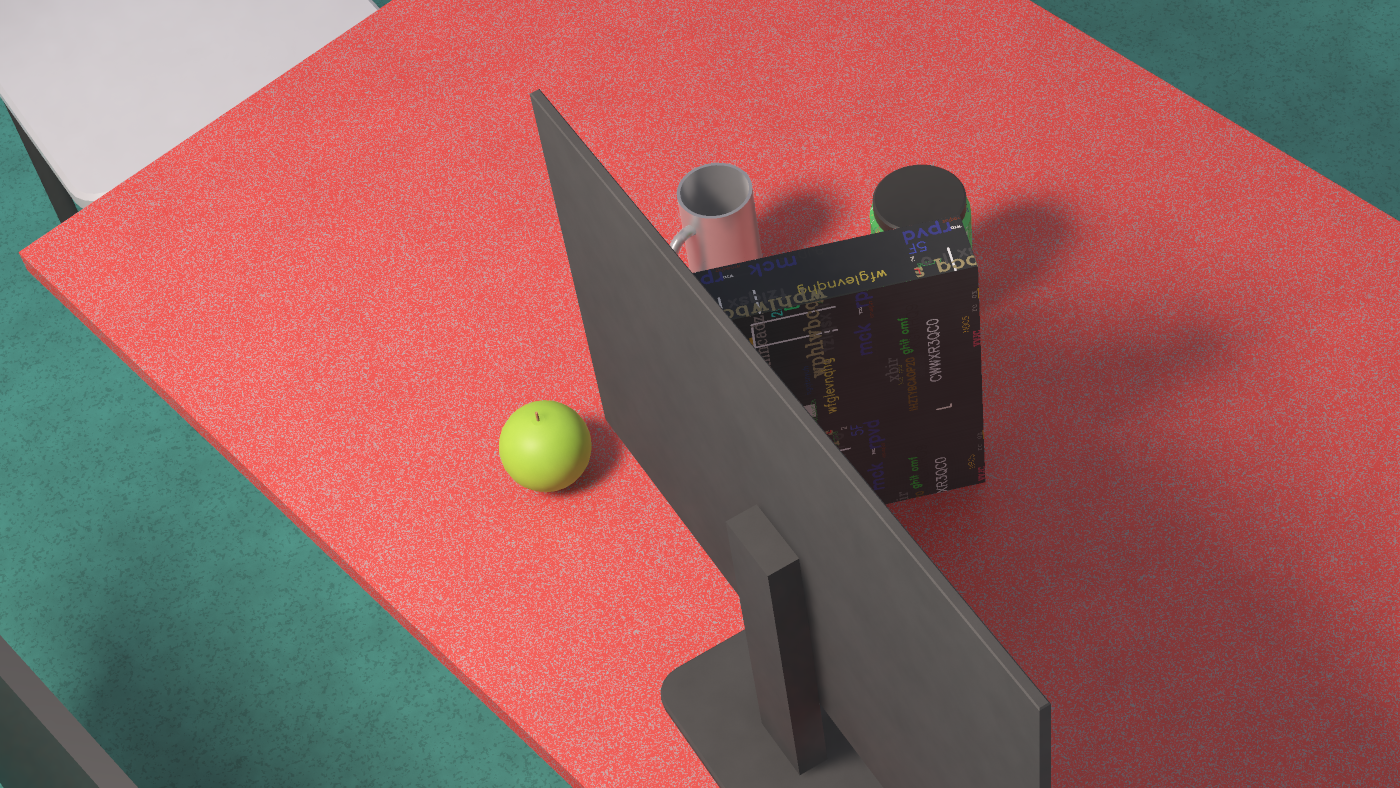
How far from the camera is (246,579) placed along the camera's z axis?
9.933ft

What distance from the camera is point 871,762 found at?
173.0cm

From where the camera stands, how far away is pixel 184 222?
2.287 metres

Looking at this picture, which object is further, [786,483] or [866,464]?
[866,464]

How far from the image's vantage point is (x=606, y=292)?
1761mm

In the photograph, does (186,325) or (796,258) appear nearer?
(796,258)

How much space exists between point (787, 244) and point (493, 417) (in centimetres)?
31.3

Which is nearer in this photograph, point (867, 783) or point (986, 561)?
point (867, 783)

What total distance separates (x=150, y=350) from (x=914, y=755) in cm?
90.6

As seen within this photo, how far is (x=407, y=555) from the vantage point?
2.016 m

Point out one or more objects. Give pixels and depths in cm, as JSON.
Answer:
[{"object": "box", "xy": [875, 348], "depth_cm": 183.6}]

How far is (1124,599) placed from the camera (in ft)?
6.270

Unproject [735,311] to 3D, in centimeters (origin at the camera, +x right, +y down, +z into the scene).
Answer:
(2.6, -6.1, 178.3)

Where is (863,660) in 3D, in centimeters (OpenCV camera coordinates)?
(10.9, 17.8, 161.5)

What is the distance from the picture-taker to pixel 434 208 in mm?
2262

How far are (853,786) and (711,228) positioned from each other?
1.692 ft

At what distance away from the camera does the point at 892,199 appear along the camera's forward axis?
2027 mm

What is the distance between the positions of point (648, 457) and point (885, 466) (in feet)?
0.650
